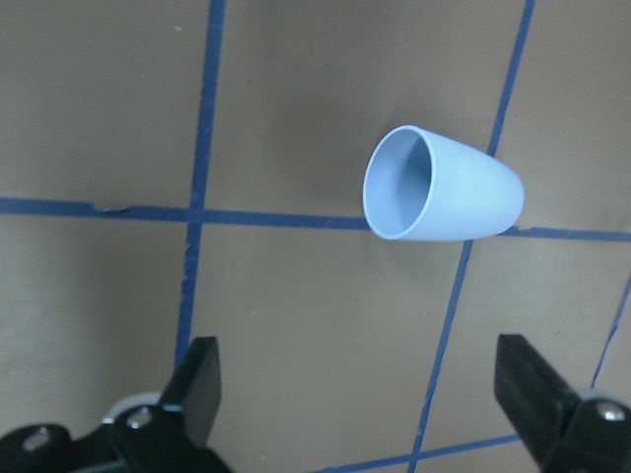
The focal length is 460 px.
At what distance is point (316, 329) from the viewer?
1.244ft

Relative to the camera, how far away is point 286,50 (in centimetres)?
30.6

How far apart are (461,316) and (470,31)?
24.9cm

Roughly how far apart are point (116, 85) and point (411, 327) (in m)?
0.30

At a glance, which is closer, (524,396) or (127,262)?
(524,396)

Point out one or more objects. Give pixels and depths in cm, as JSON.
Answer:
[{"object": "cup", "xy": [445, 184], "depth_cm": 29.0}]

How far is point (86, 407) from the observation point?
0.33 metres

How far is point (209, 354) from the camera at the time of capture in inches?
5.22

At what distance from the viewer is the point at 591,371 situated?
540mm

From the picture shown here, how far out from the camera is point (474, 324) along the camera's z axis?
17.53 inches

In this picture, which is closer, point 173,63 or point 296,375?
point 173,63

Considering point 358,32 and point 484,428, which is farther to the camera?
point 484,428

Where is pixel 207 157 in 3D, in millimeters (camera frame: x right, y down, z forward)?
(-77, -52, 308)

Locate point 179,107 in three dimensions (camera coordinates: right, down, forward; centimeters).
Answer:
(-9.1, -8.1, 29.3)

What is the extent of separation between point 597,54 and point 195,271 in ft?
1.27

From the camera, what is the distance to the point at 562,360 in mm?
513

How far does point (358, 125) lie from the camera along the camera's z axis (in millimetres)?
340

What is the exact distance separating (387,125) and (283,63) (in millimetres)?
92
